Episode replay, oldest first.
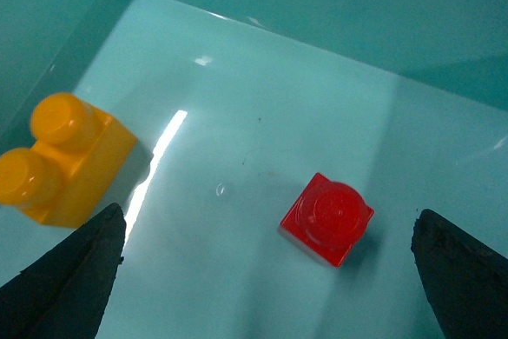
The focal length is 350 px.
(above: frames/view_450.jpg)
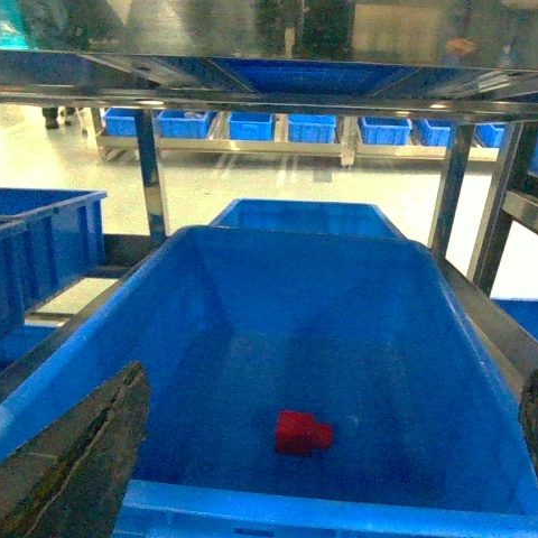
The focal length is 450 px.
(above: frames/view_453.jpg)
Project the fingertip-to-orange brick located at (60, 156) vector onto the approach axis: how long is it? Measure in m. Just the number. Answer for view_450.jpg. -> 0.062
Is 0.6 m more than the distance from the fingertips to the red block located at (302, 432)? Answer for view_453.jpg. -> yes
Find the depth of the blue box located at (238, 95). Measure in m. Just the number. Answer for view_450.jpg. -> 0.219
